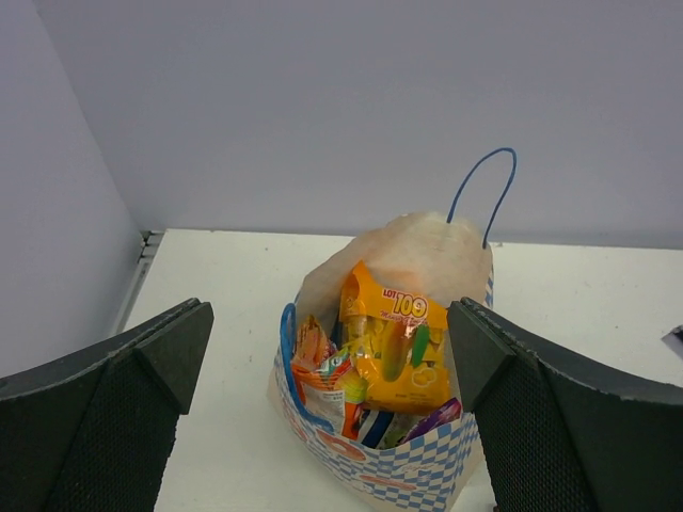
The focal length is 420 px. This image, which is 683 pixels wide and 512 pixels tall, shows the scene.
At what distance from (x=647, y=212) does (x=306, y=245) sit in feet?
2.078

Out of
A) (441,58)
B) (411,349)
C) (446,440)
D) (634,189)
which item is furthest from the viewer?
(634,189)

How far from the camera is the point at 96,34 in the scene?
0.536 metres

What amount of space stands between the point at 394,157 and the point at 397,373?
1.161 ft

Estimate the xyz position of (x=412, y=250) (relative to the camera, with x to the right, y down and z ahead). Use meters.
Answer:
(0.087, -0.012, 0.566)

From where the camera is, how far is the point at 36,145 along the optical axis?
20.98 inches

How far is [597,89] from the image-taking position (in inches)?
22.93

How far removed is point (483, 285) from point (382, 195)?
284mm

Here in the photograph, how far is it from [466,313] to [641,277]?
81.7 centimetres

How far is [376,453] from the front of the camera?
30.1cm

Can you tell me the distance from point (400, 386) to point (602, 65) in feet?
1.656

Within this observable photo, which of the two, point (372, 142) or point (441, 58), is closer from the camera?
point (441, 58)

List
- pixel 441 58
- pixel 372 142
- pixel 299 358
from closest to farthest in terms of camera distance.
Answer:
1. pixel 299 358
2. pixel 441 58
3. pixel 372 142

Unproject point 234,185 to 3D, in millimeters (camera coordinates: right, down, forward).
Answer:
(-198, -128, 719)

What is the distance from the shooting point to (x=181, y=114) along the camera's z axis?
2.035 feet

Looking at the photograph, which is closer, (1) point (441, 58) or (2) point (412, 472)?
(2) point (412, 472)

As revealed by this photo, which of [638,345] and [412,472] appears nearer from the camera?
[412,472]

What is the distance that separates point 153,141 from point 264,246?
10.10 inches

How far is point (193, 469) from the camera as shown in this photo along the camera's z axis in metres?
0.530

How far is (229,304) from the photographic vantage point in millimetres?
695

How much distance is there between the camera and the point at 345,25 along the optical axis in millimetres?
523

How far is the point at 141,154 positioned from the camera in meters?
0.673

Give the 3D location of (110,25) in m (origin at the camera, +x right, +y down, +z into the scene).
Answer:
(-0.305, -0.300, 0.527)
